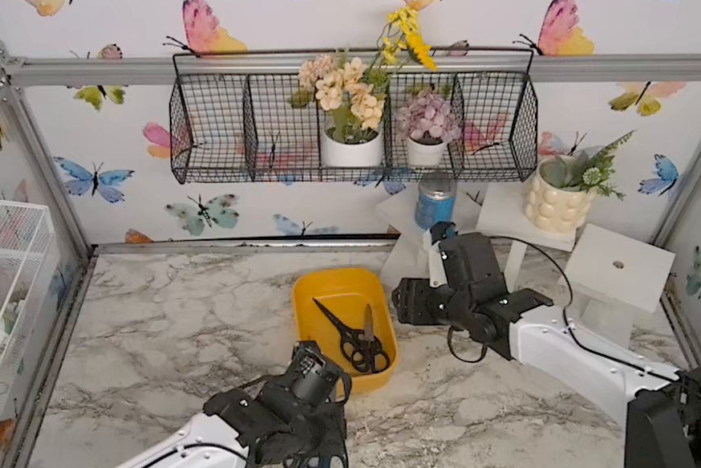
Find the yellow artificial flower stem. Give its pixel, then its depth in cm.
(404, 33), 83.3 cm
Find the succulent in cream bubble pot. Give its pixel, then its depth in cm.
(562, 190), 87.8 cm
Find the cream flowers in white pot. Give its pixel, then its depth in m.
(350, 97), 0.823 m
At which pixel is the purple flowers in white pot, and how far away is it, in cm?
(427, 122), 90.0 cm
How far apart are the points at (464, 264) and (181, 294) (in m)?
0.625
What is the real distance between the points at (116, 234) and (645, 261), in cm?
99.8
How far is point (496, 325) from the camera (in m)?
0.695
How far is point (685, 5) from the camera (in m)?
0.899
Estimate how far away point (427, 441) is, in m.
0.967
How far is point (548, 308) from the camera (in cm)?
67.9
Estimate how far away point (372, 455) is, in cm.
95.1
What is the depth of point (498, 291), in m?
0.752
